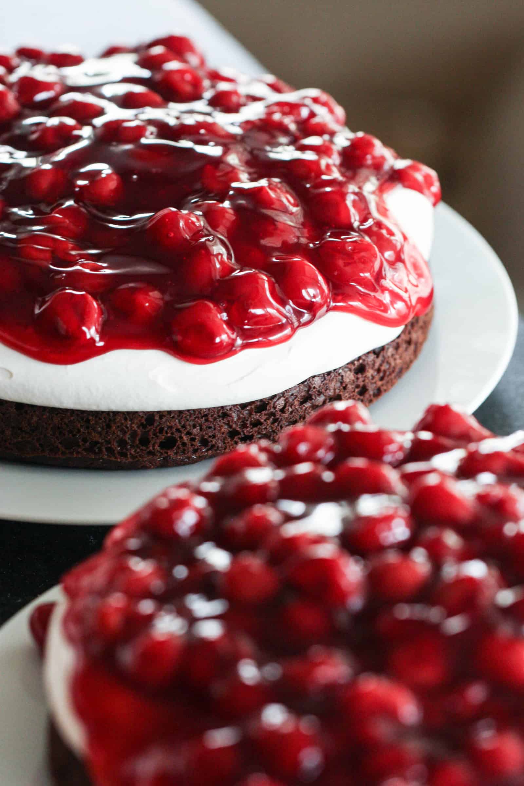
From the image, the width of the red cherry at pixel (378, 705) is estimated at 1.8 centimetres.
